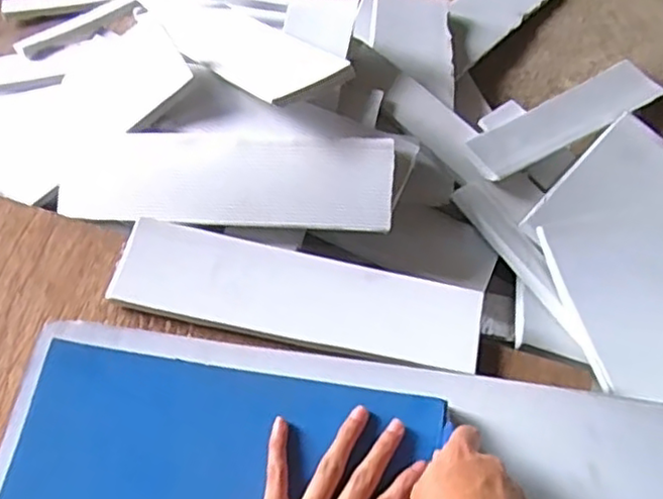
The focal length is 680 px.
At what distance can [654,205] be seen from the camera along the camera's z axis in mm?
608

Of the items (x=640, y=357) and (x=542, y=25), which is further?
(x=542, y=25)

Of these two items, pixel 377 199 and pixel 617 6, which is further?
pixel 617 6

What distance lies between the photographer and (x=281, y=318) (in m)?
0.531

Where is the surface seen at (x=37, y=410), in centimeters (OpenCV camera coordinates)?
(-20.0, 11.0, 46.6)

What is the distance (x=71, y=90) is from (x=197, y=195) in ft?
0.581

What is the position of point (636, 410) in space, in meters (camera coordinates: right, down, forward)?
(0.220, 0.116, 0.493)

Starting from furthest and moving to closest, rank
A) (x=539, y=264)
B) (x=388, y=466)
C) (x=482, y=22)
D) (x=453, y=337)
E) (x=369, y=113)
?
(x=482, y=22) → (x=369, y=113) → (x=539, y=264) → (x=453, y=337) → (x=388, y=466)

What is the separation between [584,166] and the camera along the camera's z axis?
0.642 meters

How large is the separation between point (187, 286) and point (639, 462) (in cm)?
35.3

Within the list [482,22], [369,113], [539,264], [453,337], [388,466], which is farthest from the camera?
[482,22]

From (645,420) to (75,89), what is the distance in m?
0.561

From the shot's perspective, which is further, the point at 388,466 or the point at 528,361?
the point at 528,361

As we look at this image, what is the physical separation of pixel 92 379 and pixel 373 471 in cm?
20.6

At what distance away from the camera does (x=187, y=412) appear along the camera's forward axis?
48.5 centimetres

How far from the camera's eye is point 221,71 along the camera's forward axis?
2.016 feet

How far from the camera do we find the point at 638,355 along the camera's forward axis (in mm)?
592

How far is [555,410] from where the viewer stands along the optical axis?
0.494m

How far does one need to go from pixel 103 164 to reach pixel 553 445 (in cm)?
43.4

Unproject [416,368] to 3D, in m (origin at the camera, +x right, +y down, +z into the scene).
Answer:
(0.064, 0.089, 0.513)

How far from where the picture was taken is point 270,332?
1.735ft

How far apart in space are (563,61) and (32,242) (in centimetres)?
60.5

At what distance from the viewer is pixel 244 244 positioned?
553 mm
